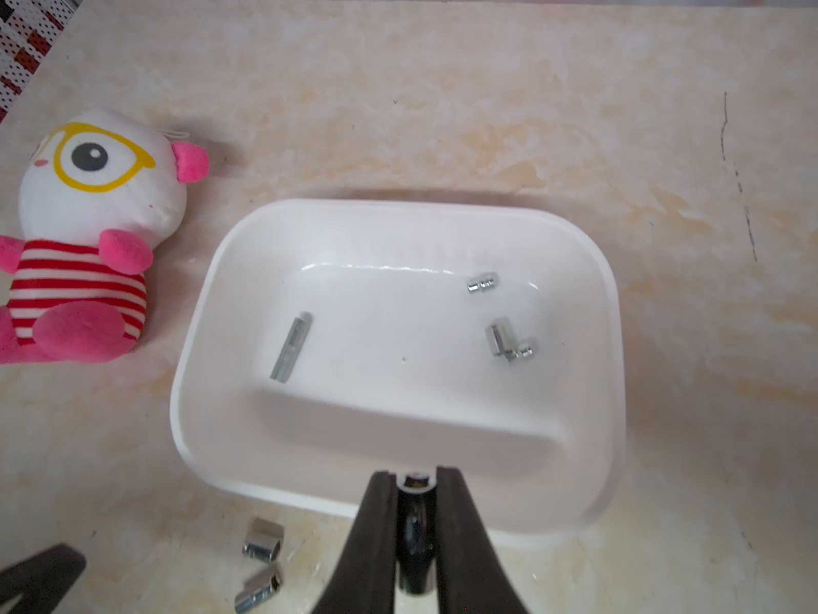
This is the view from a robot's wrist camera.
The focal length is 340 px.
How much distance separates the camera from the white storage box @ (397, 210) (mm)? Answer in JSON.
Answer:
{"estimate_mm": 224}
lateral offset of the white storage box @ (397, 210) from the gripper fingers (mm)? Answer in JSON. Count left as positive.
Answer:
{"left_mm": 12}
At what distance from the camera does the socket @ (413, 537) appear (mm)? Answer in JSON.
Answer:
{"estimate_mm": 77}
